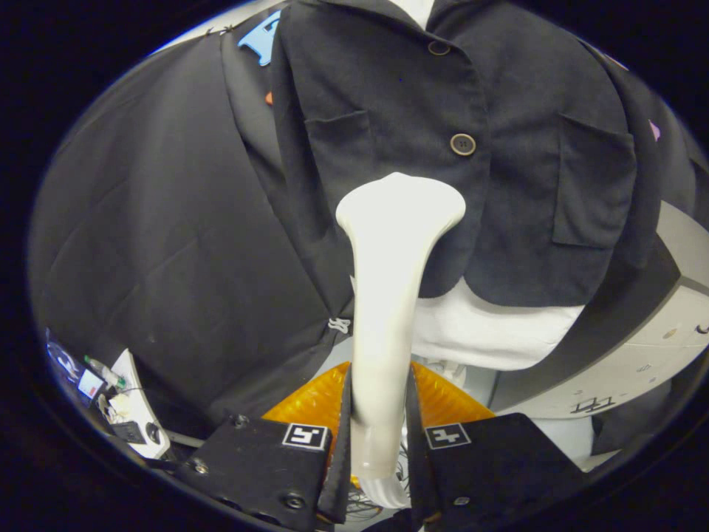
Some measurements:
From the viewpoint of this photo, the point at (430, 416) is 7.6cm away.
Of the white mannequin torso located at (494, 333) and the black buttoned jacket located at (494, 148), the shallower in depth is the black buttoned jacket.
Measured from the camera, the chest pocket located at (339, 140) is 21.5cm away.
The white garment steamer located at (387, 295) lies at roughly 12.6cm from the camera.
The estimated distance from the chest pocket located at (339, 140) to the white garment steamer located at (387, 295) is 19.3cm.
distance from the point at (371, 380) to the black buttoned jacket located at (494, 148) is roughly 21.3cm
